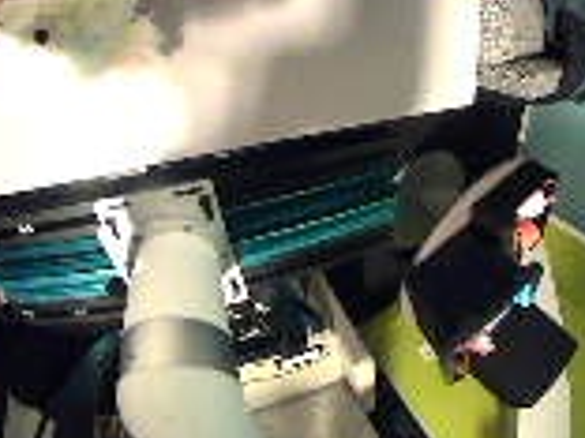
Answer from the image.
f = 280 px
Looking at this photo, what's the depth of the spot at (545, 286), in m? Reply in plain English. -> From the lens, the spot at (545, 286) is about 1.24 m away.
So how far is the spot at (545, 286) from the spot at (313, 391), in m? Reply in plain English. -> In the real scene, the spot at (545, 286) and the spot at (313, 391) are separated by 1.38 m, point to point.
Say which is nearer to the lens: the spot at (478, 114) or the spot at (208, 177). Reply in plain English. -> Between the spot at (208, 177) and the spot at (478, 114), the nearer to the camera turns out to be the spot at (208, 177).
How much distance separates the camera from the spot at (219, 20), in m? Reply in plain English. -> In camera coordinates, the spot at (219, 20) has a depth of 0.17 m.
